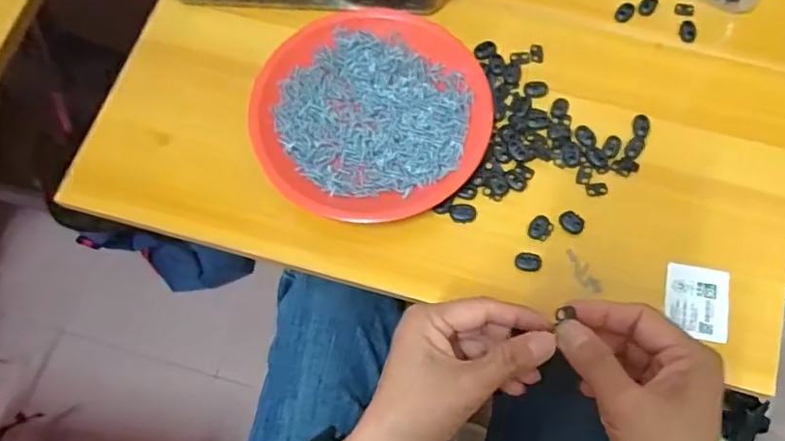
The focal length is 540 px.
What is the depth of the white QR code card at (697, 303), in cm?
43.4
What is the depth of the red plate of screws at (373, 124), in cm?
46.1
